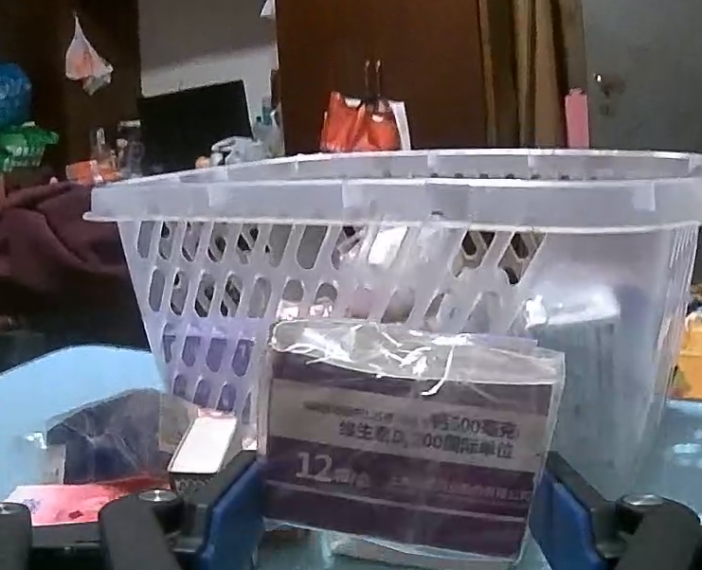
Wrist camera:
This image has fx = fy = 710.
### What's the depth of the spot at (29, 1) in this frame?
301.2 cm

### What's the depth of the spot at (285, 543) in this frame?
25.1 cm

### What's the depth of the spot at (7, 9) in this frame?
308.1 cm

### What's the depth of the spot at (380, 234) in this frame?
24.4 cm

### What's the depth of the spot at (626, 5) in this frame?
231.5 cm

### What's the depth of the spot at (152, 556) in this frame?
8.0 cm

